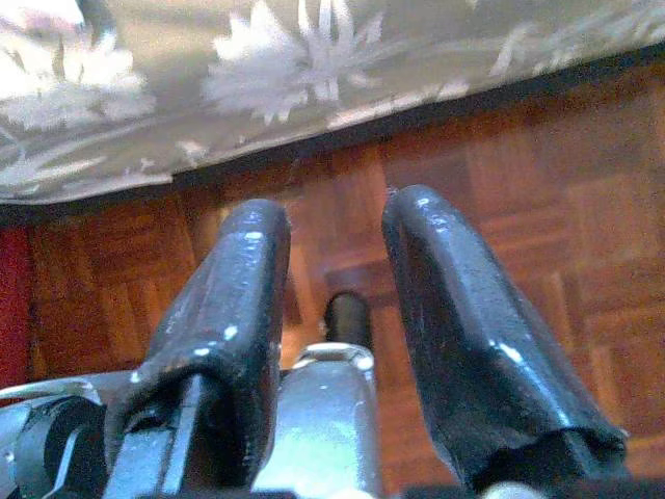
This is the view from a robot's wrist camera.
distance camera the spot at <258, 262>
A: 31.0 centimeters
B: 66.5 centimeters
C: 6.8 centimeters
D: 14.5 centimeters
C
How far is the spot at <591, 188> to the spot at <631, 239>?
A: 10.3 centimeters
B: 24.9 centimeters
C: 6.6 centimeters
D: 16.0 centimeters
A
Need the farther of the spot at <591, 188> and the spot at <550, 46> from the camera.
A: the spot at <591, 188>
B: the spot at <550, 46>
A
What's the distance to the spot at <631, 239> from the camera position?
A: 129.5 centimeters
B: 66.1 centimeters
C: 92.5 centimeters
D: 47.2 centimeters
B
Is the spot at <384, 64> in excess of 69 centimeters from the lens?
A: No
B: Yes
A
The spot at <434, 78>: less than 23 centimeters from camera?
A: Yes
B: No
B
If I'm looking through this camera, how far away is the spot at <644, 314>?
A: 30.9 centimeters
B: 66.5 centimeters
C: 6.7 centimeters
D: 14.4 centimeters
B
